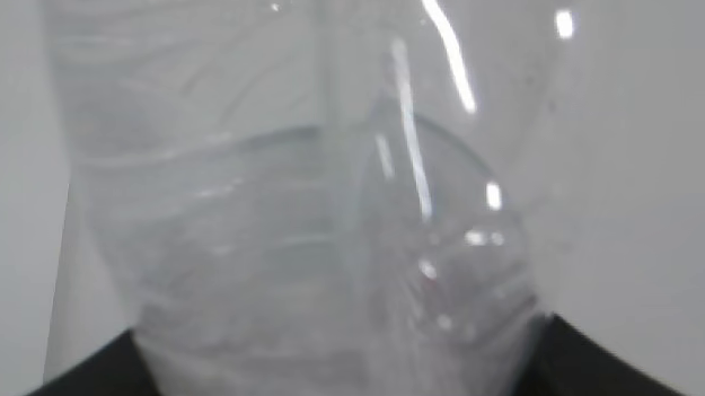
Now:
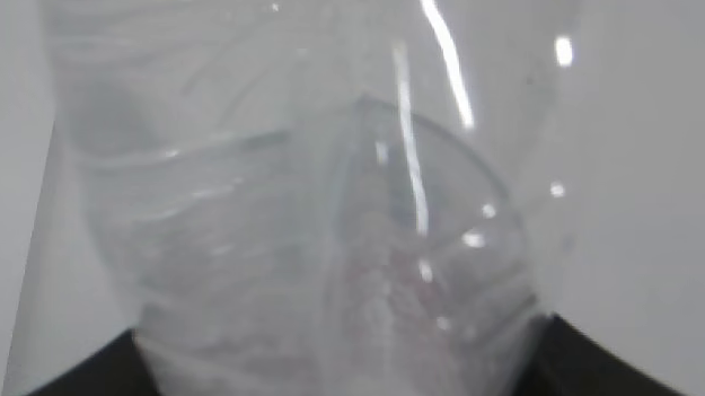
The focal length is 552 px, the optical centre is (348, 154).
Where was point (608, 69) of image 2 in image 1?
[626, 49]
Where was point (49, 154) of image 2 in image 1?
[72, 161]
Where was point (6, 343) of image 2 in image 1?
[40, 349]
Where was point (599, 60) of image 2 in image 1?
[617, 40]
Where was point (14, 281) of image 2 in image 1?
[44, 288]
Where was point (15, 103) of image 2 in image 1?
[36, 113]
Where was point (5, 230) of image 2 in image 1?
[33, 239]
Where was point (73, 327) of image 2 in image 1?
[104, 331]
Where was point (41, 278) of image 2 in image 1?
[70, 283]
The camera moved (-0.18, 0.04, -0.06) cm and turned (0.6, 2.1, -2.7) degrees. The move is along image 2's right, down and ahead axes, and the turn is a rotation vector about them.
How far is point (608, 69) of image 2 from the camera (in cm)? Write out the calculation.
Match in image 1: (626, 49)
Lens distortion: small
With the camera's turn undone = (626, 49) rotated by (-0.6, -2.1, 2.7) degrees = (605, 69)
Shift in x = 605 - 608 = -3 px, too small to triangulate
Estimated depth: about 32.0 cm
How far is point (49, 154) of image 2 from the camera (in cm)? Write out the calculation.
Match in image 1: (72, 161)
Lens distortion: small
With the camera's turn undone = (72, 161) rotated by (-0.6, -2.1, 2.7) degrees = (46, 153)
Shift in x = 46 - 49 = -3 px, too small to triangulate
Estimated depth: about 43.0 cm
